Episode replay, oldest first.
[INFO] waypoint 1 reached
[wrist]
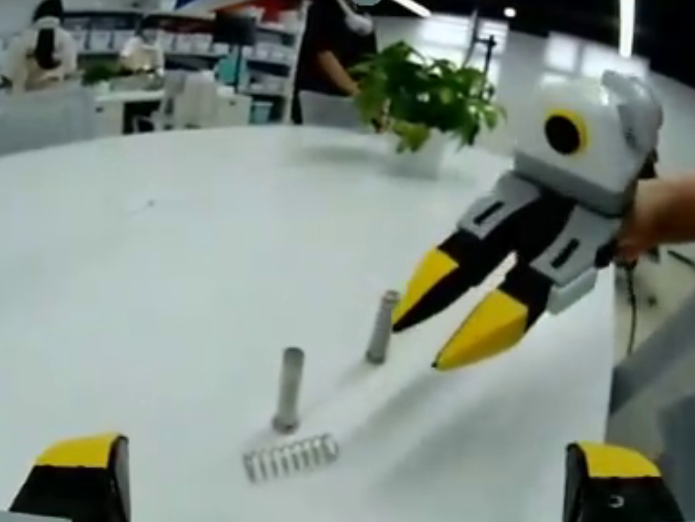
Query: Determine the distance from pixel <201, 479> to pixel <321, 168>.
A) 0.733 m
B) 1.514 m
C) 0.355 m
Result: A
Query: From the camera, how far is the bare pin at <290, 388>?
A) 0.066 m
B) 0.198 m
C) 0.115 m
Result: B
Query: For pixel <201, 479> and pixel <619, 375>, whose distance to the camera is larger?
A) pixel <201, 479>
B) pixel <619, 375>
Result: B
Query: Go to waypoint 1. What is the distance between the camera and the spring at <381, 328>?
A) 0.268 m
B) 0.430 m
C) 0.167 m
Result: A
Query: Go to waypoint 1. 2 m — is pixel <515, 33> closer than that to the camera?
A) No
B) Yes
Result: A
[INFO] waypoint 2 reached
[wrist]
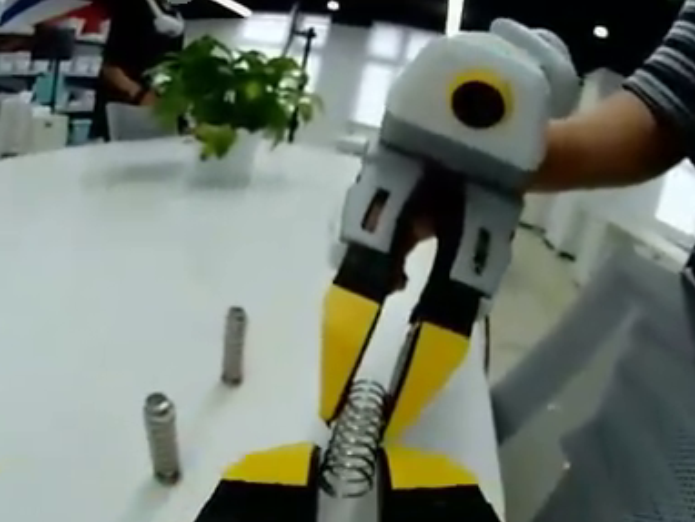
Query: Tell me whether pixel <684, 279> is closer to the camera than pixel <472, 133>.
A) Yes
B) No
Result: B
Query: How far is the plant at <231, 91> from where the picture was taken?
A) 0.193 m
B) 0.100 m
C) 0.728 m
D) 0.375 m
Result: C
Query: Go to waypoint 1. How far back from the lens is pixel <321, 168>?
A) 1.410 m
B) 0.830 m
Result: B
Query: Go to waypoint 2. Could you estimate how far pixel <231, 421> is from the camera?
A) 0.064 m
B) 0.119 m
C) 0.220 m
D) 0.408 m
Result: C
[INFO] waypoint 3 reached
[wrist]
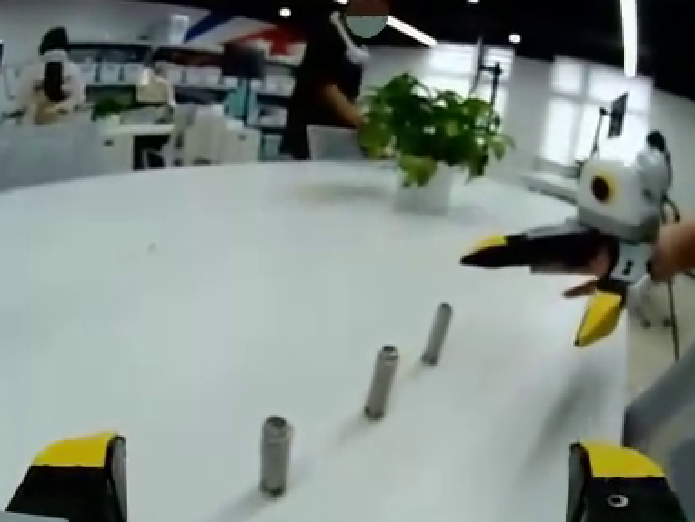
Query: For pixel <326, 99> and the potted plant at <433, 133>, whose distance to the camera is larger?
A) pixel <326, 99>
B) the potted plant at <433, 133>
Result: A
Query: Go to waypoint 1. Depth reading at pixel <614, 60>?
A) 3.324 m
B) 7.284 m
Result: A
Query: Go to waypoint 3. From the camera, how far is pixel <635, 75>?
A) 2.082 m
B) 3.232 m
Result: B
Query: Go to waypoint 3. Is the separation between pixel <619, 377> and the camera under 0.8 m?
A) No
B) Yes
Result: B
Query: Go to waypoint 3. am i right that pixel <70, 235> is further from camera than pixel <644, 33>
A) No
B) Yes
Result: A
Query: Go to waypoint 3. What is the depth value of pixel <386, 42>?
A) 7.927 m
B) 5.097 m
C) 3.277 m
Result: B
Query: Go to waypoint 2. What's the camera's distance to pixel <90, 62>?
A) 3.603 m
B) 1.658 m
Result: A
